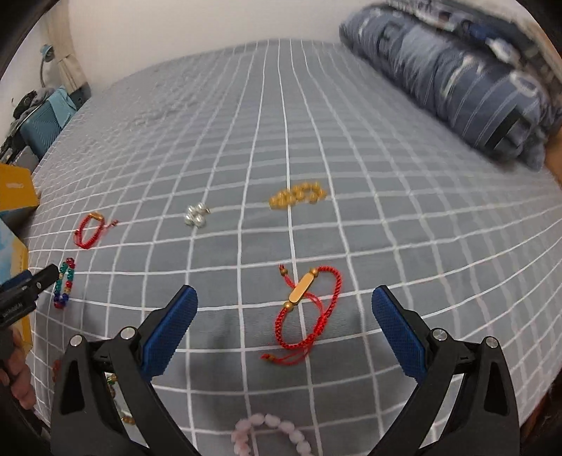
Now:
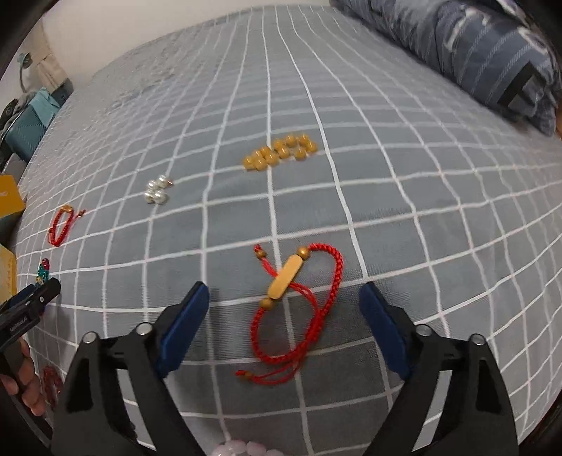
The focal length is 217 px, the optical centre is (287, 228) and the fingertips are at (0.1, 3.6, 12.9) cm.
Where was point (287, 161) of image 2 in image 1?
[302, 203]
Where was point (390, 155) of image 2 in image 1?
[382, 201]
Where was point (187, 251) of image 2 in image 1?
[225, 266]
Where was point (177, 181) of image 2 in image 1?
[212, 209]
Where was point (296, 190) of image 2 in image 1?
[309, 226]
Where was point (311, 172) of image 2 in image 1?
[320, 213]
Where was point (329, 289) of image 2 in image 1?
[331, 298]
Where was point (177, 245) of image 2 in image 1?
[216, 261]
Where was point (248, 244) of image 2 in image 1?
[273, 264]
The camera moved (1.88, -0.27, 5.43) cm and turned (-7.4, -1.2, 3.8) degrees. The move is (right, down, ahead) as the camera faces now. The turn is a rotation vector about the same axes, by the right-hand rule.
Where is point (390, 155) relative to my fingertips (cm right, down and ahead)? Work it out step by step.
Same point in image 1: (382, 201)
Lens distortion: too large to triangulate
Estimated depth ≈ 16.4 cm
Right of the camera ≈ 8.9 cm
Down from the camera ≈ -6.3 cm
Offset = (right, down, depth) − fingertips = (8.9, -6.3, 16.4) − (0.1, 3.6, 12.9) = (8.8, -9.9, 3.5) cm
Would the fingertips close on that exact spot? no
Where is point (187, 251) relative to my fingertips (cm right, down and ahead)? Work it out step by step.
Same point in image 1: (225, 266)
Lens distortion: too large to triangulate
Estimated depth ≈ 13.8 cm
Right of the camera ≈ -6.9 cm
Down from the camera ≈ 1.6 cm
Offset = (right, down, depth) − fingertips = (-6.9, 1.6, 13.8) − (0.1, 3.6, 12.9) = (-7.0, -2.0, 0.9) cm
Would the fingertips close on that exact spot? no
